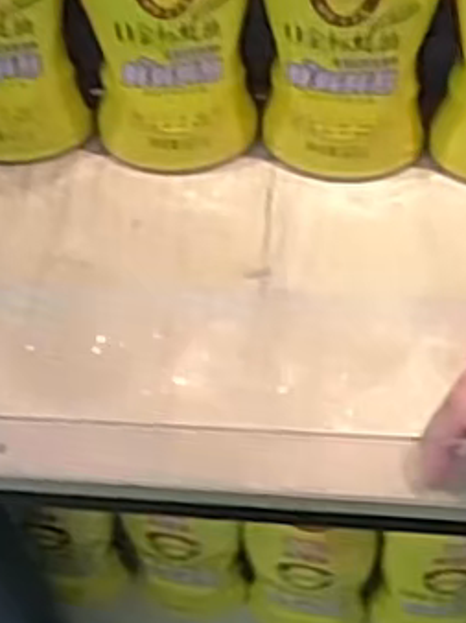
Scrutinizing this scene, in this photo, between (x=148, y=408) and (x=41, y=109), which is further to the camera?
(x=41, y=109)

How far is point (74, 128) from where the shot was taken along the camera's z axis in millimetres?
548

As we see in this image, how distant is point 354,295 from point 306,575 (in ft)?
0.81

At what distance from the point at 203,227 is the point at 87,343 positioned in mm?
85

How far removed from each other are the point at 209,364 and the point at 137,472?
0.06 meters

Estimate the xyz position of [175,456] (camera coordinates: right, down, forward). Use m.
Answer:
(-0.023, 0.059, 0.454)

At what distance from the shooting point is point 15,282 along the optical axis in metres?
0.52

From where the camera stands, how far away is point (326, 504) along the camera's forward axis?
465mm

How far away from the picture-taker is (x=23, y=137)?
0.54 m

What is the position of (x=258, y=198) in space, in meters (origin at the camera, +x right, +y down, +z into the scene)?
(0.013, -0.056, 0.542)

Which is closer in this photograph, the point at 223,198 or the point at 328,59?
the point at 328,59

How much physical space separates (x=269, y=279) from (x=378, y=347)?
0.06 m

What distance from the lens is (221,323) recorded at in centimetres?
49.9

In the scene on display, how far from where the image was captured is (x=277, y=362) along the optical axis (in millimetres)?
487

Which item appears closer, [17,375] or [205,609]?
[17,375]

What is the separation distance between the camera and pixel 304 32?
0.48 metres

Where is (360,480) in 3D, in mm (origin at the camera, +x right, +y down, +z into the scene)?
(51, 67, 451)

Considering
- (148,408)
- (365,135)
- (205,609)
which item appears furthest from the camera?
(205,609)

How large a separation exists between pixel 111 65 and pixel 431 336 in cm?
19.2

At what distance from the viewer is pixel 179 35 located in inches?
19.15

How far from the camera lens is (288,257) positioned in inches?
20.53

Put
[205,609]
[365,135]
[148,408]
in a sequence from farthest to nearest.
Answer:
[205,609], [365,135], [148,408]

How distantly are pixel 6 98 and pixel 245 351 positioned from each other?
16.9 cm
